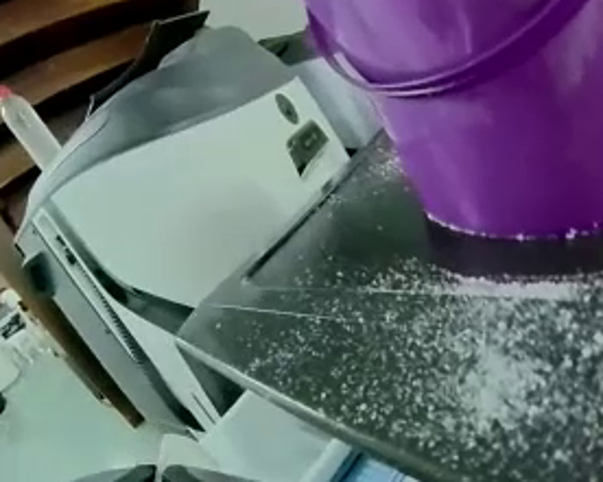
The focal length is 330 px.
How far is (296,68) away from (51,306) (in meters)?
1.250

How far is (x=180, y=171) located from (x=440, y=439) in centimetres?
37.2

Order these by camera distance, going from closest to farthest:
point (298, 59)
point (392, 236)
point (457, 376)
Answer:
point (457, 376)
point (392, 236)
point (298, 59)

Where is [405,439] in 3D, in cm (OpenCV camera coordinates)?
(3.0, 4.9, 8.1)

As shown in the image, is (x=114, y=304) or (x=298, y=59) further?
(x=298, y=59)

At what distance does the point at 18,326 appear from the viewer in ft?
9.735

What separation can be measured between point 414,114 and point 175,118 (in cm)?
31.1

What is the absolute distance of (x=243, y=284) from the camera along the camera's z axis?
0.201m

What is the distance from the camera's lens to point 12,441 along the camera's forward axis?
1590 mm

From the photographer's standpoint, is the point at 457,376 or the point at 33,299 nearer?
the point at 457,376

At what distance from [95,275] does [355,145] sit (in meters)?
0.785

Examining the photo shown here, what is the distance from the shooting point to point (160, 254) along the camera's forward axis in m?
0.416

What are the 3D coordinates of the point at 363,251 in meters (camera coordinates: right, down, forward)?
(0.031, 0.005, 0.178)

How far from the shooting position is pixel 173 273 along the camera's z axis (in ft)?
1.395

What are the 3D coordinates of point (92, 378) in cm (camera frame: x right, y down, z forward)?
(-88.9, 60.3, 116.2)

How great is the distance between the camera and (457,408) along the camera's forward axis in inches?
3.32

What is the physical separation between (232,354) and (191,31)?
0.551 meters

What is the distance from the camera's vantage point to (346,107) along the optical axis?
0.964m

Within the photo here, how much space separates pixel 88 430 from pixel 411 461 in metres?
2.121

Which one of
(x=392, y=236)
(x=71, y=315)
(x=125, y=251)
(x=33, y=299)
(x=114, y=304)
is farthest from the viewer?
(x=33, y=299)

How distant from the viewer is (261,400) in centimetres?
16.8

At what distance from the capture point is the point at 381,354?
0.111m

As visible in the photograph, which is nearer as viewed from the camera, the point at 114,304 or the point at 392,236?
the point at 392,236
